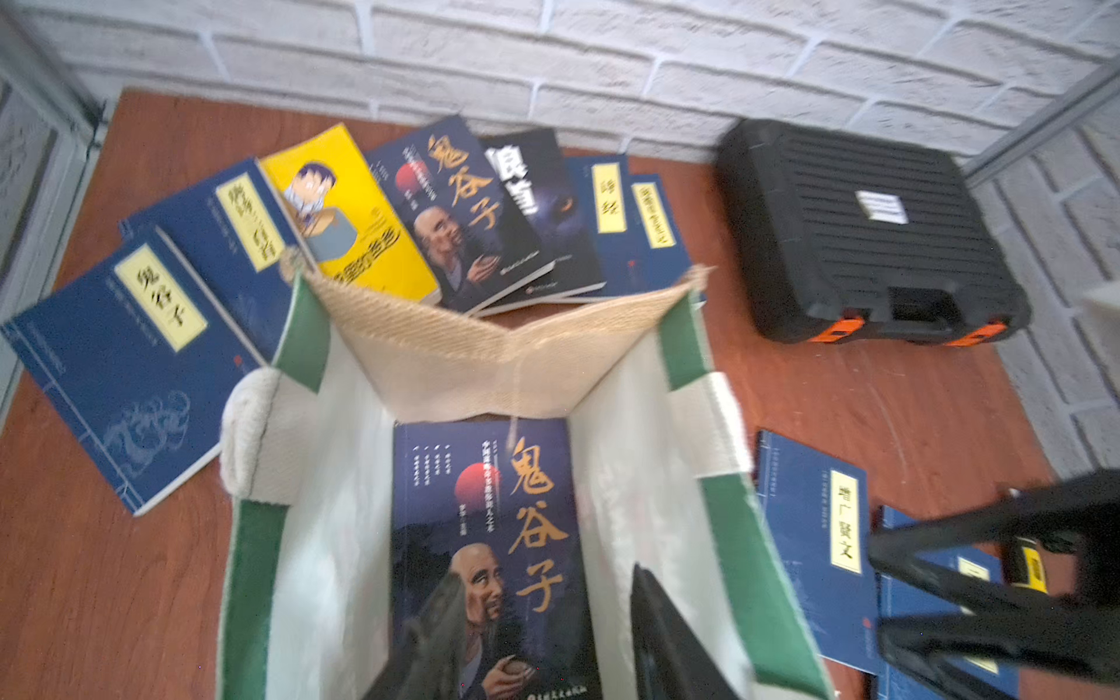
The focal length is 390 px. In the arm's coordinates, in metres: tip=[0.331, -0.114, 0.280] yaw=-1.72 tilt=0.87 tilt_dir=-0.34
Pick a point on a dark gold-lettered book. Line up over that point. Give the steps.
Dark gold-lettered book: pixel (484, 546)
Going straight down, the gripper lands at: (487, 543)
Offset right in the picture ≈ -0.002 m
Offset up in the picture ≈ -0.002 m
Picture right, in the arm's axes = (cos(yaw), sin(yaw)) = (cos(-1.72), sin(-1.72)) = (-0.149, -0.989)
Picture up, in the arm's axes = (-sin(yaw), cos(yaw)) = (0.989, -0.149)
Move = offset right × picture right + offset up × picture up = -0.002 × (-0.149, -0.989) + (-0.002) × (0.989, -0.149) = (-0.002, 0.002) m
New position = tip + move = (0.331, -0.114) + (-0.002, 0.002) = (0.329, -0.112) m
Distance to move = √((-0.002)² + 0.002²) = 0.003 m
Lined up before the move (within 0.02 m)? 0.003 < 0.02, so yes
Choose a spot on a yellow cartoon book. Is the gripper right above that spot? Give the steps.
Yellow cartoon book: pixel (346, 219)
Going straight down, the gripper lands at: (487, 543)
Offset right in the picture ≈ -0.152 m
Offset up in the picture ≈ 0.273 m
Picture right, in the arm's axes = (cos(yaw), sin(yaw)) = (cos(-1.72), sin(-1.72)) = (-0.149, -0.989)
Picture up, in the arm's axes = (-sin(yaw), cos(yaw)) = (0.989, -0.149)
Move = offset right × picture right + offset up × picture up = -0.152 × (-0.149, -0.989) + 0.273 × (0.989, -0.149) = (0.293, 0.110) m
New position = tip + move = (0.331, -0.114) + (0.293, 0.110) = (0.624, -0.004) m
Distance to move = √(0.293² + 0.110²) = 0.313 m
Lined up (within 0.02 m)? 0.313 ≥ 0.02, so no
